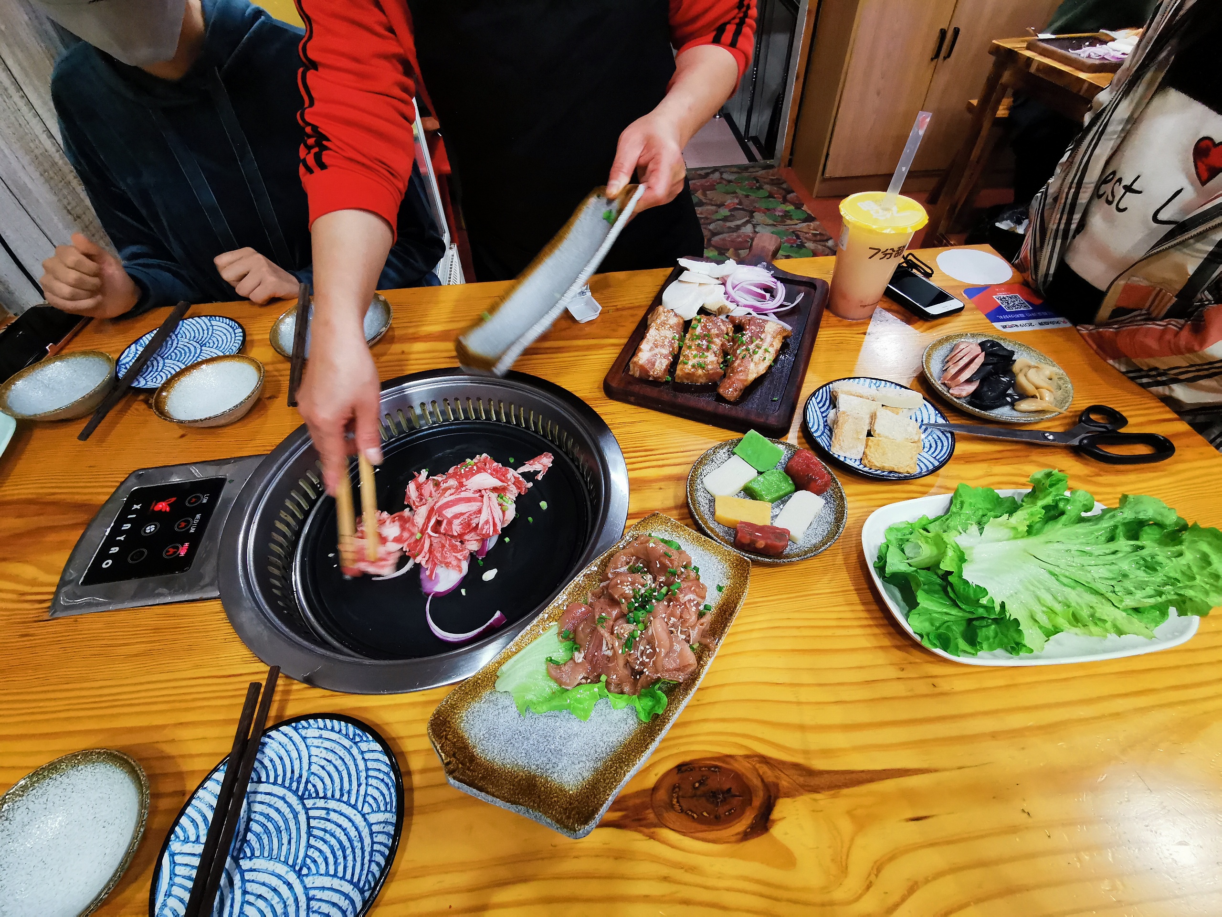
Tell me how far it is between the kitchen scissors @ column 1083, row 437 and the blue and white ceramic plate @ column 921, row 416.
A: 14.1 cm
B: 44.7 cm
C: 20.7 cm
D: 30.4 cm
A
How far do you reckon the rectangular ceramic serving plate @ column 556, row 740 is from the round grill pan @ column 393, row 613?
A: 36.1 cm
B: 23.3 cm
B
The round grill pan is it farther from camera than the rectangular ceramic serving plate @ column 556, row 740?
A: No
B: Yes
B
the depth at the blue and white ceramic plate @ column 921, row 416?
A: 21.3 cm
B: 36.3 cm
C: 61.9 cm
C
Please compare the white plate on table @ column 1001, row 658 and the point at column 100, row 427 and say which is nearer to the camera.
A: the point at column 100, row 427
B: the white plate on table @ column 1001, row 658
B
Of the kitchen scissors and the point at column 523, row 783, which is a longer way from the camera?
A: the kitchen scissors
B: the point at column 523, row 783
A
